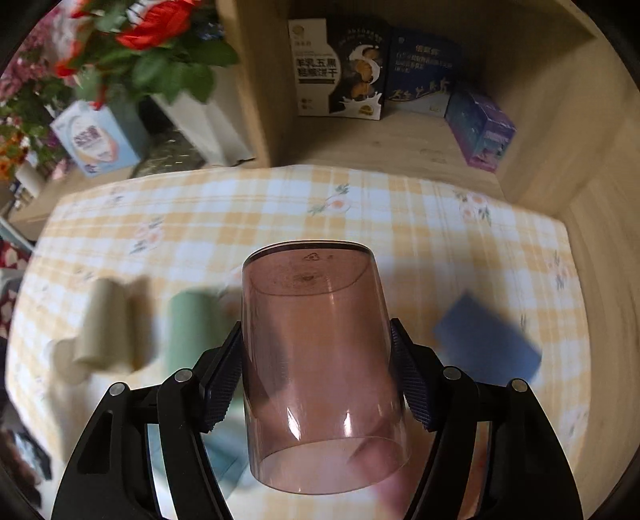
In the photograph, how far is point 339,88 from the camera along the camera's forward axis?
1.265 ft

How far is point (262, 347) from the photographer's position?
86 mm

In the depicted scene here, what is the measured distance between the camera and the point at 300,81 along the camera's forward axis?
0.38m

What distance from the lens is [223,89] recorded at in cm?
24.3

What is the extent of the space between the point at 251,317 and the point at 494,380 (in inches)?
10.41

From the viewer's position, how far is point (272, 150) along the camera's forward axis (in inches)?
12.90

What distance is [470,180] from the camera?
0.36 meters

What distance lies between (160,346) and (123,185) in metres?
0.37

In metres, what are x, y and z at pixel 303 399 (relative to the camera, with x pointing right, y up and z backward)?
(-0.004, -0.044, -0.074)

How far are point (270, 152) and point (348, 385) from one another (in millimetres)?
327

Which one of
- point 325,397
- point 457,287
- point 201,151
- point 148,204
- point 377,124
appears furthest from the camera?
point 377,124

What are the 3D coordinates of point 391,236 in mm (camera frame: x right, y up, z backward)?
(90, 34, -282)

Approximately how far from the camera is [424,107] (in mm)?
445

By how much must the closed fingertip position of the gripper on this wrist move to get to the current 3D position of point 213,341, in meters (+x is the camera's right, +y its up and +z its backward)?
(-0.084, -0.025, -0.053)

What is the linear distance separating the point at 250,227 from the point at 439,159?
0.35 metres

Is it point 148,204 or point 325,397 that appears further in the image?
point 148,204

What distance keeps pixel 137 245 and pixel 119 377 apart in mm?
191

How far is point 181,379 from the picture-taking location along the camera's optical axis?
0.07 meters

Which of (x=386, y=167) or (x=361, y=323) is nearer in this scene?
(x=361, y=323)

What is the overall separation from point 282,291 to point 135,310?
275 mm

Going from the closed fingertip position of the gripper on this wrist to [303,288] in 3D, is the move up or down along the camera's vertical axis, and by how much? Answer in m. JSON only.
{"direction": "up", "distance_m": 0.028}

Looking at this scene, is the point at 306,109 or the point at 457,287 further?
the point at 306,109

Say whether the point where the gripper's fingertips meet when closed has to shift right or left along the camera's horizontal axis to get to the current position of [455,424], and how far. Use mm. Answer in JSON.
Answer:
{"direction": "right", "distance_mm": 37}

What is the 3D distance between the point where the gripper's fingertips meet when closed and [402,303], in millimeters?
146

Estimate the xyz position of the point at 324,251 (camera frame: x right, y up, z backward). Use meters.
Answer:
(0.004, 0.006, -0.098)

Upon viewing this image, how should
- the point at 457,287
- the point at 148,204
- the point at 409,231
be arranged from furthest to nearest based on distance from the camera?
the point at 148,204 > the point at 409,231 > the point at 457,287

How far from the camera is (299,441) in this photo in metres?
0.07
